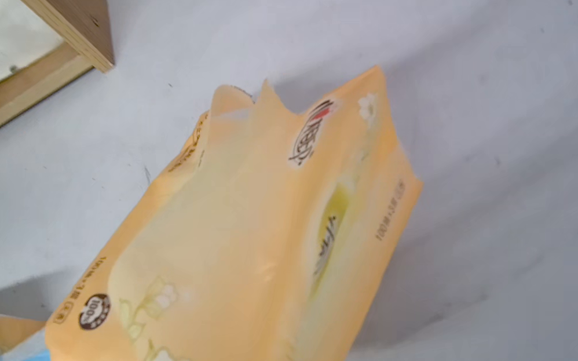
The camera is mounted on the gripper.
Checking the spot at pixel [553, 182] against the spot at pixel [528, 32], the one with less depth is the spot at pixel [553, 182].
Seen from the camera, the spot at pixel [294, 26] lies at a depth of 245 millimetres.
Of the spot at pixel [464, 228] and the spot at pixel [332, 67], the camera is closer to the spot at pixel [464, 228].
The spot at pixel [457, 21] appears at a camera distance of 215 millimetres.
